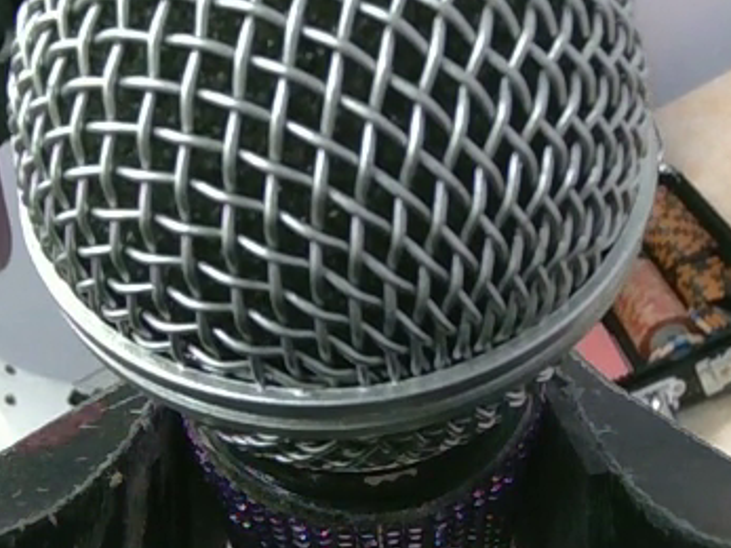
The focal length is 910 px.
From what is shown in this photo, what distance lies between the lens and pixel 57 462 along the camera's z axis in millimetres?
83

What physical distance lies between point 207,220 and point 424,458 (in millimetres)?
33

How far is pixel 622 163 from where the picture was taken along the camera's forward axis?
0.248 ft

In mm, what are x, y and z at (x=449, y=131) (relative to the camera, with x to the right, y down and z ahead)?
(6, -10, 66)

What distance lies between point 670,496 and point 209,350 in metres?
0.037

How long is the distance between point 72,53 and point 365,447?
4.4cm

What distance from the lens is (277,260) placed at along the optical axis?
0.225ft

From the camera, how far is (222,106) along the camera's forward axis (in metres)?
0.066

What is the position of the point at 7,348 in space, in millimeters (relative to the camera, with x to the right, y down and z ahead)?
(-327, 67, 852)

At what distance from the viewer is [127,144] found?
68 millimetres

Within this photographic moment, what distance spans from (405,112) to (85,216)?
2.7 cm

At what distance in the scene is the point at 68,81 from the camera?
7.1cm

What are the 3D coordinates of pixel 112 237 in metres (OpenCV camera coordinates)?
(-0.019, -0.003, 0.071)

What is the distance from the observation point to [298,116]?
65mm

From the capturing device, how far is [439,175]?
0.219ft

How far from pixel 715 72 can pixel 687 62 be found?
3.7cm

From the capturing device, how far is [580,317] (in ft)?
0.251
